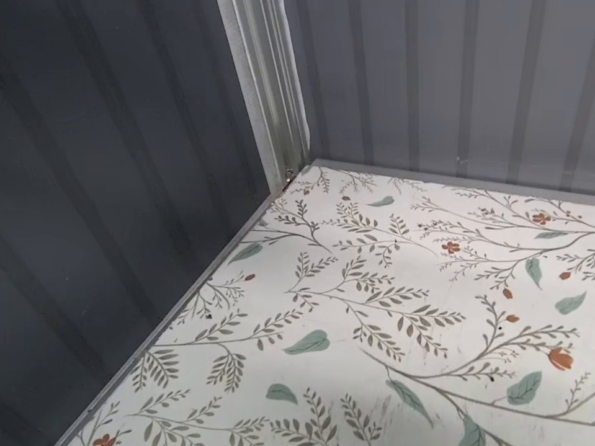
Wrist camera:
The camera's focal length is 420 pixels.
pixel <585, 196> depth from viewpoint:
35.6 cm
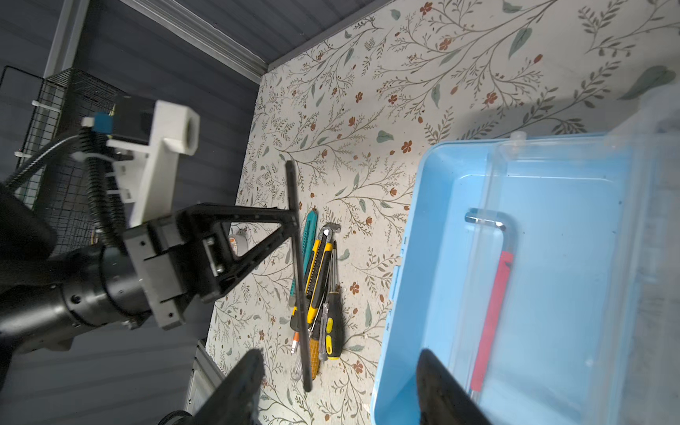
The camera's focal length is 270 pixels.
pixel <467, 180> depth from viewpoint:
29.7 cm
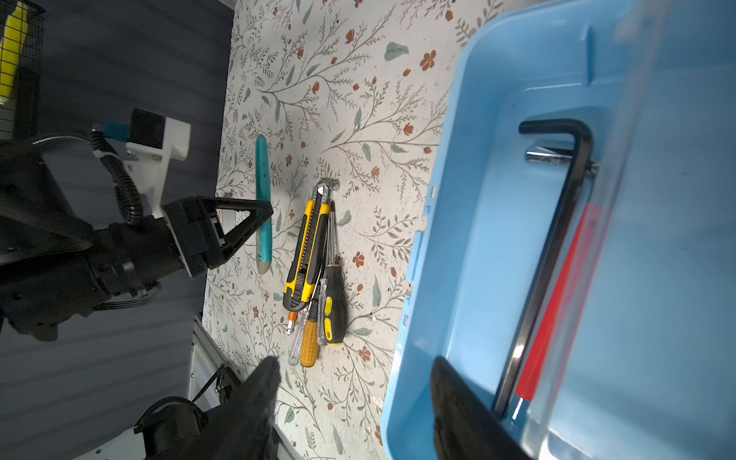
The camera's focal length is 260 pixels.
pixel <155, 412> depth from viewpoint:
37.3 cm
